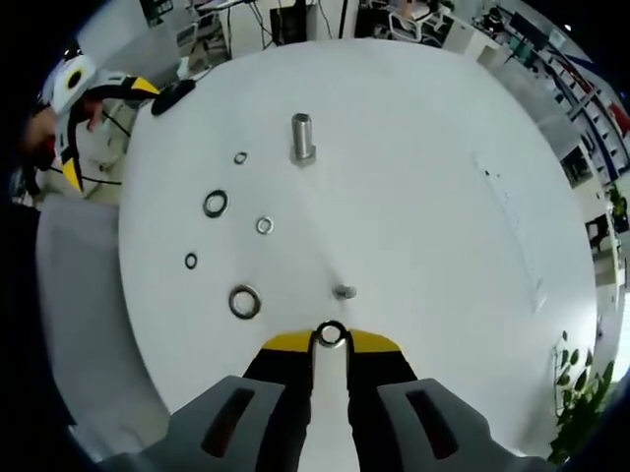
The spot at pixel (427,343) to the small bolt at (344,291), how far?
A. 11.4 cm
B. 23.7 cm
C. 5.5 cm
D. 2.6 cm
A
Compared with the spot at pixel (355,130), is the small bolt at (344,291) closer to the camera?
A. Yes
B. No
A
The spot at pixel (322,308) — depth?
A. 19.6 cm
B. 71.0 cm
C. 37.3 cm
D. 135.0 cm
A
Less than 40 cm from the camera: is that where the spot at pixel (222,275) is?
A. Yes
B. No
A
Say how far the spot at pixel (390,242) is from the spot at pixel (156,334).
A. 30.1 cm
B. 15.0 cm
A
